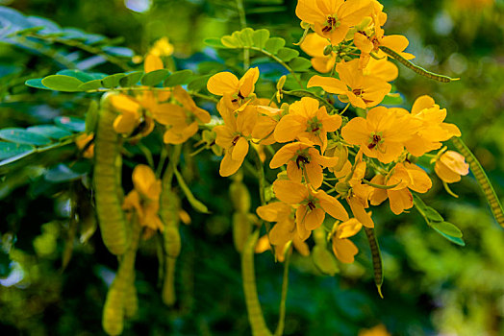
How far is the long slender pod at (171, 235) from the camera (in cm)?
77.0
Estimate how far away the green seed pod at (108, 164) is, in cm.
74.4
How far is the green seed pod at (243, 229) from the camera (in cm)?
82.4
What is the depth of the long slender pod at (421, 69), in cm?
67.7
